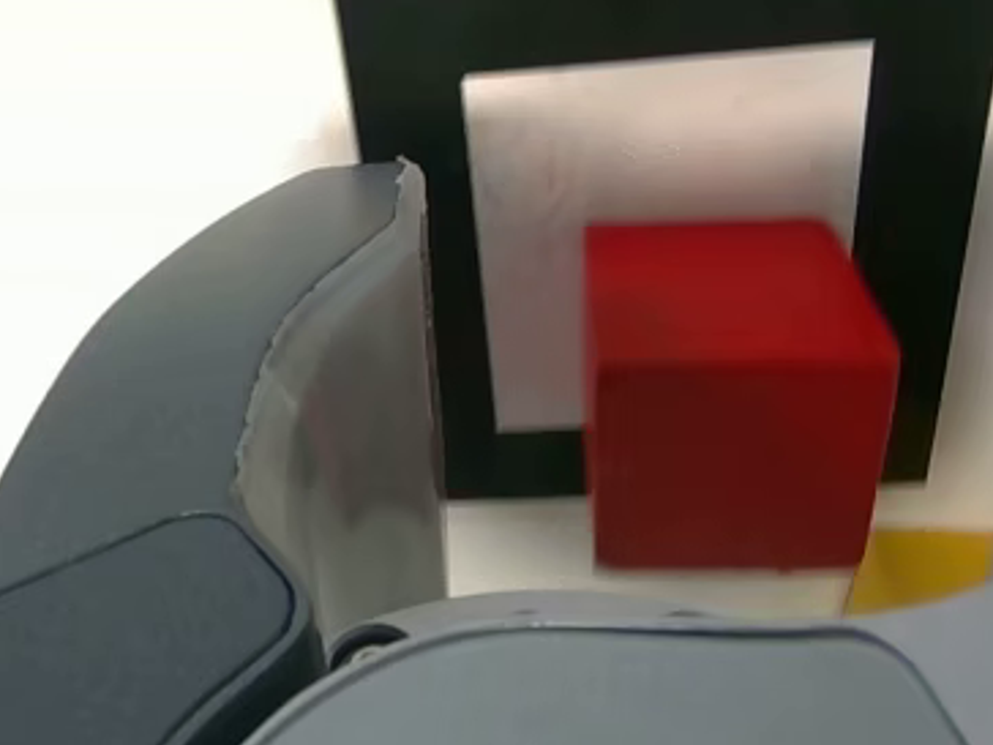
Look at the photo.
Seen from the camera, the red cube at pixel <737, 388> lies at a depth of 5.6 in.
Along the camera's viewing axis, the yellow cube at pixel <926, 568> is 8.0 in out.
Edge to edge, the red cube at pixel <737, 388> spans 1.6 in.
